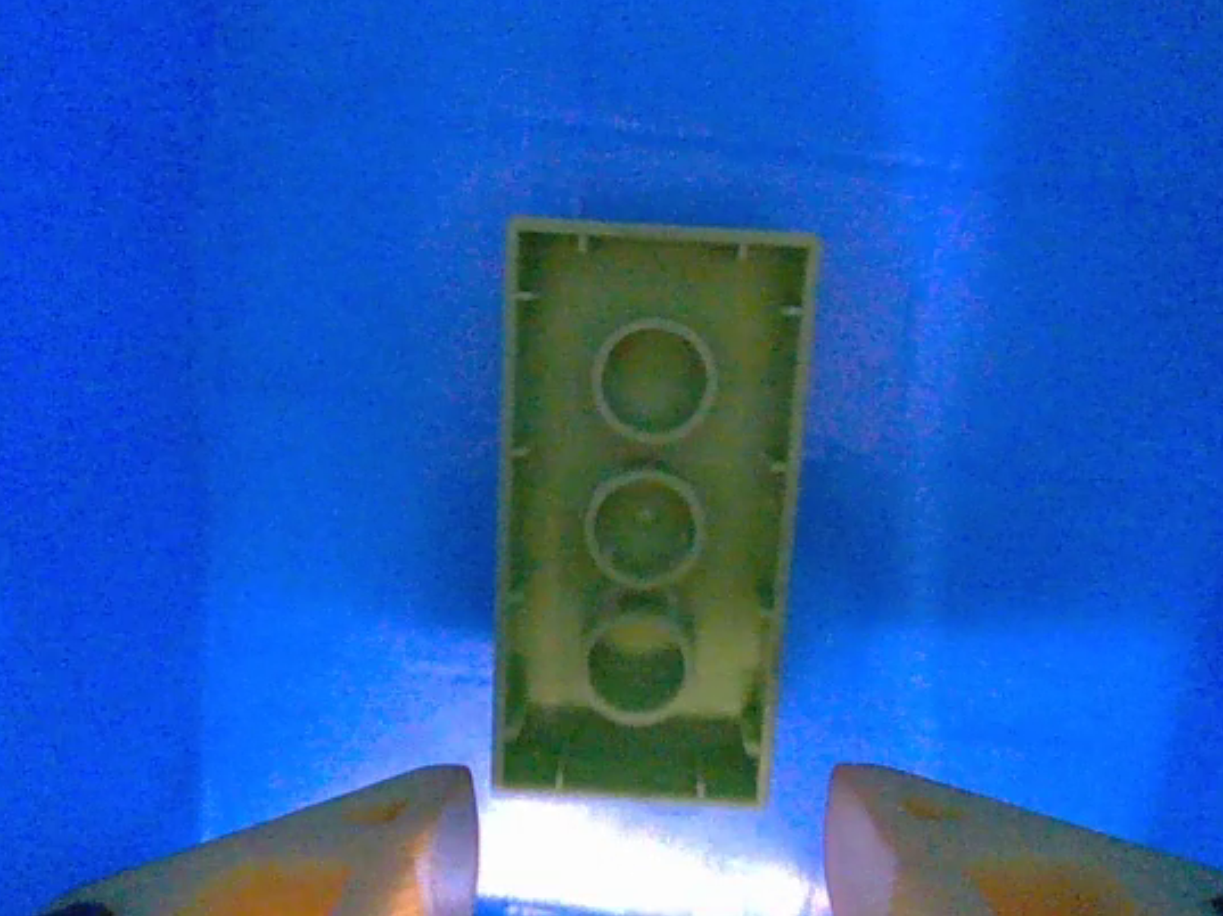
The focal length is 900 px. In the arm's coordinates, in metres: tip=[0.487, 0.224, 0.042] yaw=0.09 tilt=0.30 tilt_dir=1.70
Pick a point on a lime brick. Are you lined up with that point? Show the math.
Lime brick: pixel (643, 516)
Where the gripper would land: (650, 766)
Offset right in the image ≈ 0.000 m
Offset up in the image ≈ 0.029 m
Image right, in the arm's axes = (cos(yaw), sin(yaw)) = (cos(0.09), sin(0.09)) = (0.996, 0.090)
Image up, in the arm's axes = (-sin(yaw), cos(yaw)) = (-0.090, 0.996)
Move = offset right × image right + offset up × image up = 0.000 × (0.996, 0.090) + 0.029 × (-0.090, 0.996) = (-0.003, 0.029) m
Target = tip + move = (0.487, 0.224) + (-0.003, 0.029) = (0.484, 0.253) m
Length of the move = √((-0.003)² + 0.029²) = 0.029 m
Lined up (within 0.02 m)? 0.029 ≥ 0.02, so no
